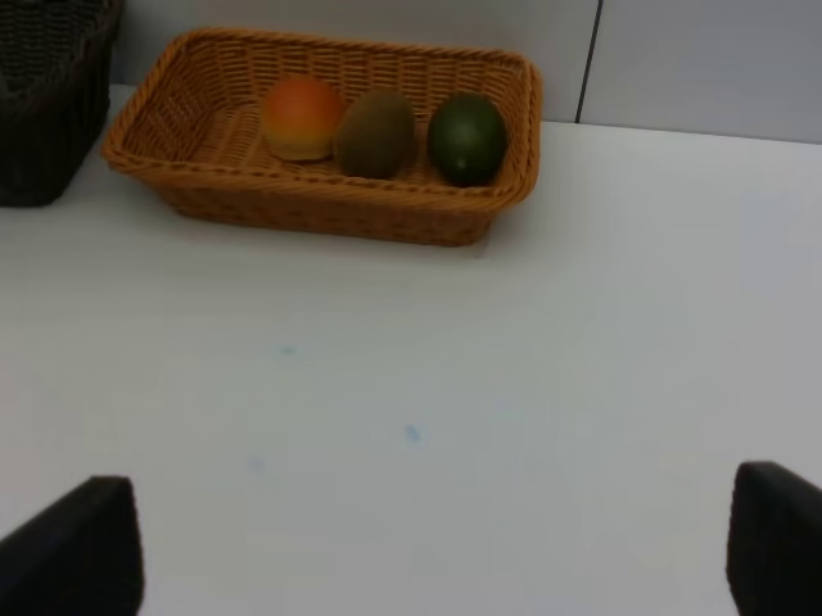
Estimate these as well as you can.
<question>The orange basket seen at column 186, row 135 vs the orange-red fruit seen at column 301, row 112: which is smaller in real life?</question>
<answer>The orange-red fruit</answer>
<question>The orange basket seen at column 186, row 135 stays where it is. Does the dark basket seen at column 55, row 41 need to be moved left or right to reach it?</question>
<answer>Right</answer>
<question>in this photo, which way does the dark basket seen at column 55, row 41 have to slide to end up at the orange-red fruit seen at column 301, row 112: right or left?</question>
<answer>Right</answer>
